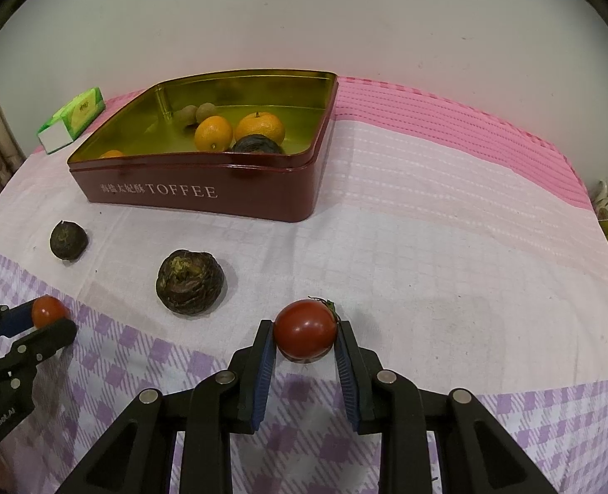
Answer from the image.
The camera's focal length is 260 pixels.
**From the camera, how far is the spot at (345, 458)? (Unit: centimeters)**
roughly 8.5 cm

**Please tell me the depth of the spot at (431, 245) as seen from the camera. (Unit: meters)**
roughly 0.155 m

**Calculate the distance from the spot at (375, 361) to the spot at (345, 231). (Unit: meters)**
roughly 0.090 m

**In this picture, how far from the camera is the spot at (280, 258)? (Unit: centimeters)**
roughly 14.8 cm

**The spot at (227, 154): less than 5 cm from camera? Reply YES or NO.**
NO

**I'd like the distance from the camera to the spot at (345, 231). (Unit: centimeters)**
roughly 16.0 cm

